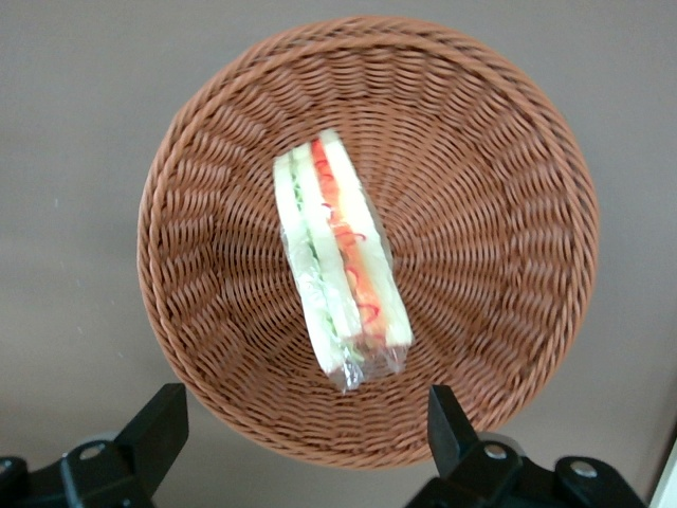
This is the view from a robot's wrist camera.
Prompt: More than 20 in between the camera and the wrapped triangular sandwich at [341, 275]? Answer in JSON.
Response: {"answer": false}

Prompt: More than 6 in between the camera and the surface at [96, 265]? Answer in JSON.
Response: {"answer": true}

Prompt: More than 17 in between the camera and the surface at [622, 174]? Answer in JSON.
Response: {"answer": false}

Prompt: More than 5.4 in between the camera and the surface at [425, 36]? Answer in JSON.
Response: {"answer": true}

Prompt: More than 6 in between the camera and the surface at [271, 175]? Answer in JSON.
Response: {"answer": true}

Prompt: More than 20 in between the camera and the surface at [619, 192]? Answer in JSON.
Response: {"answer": false}

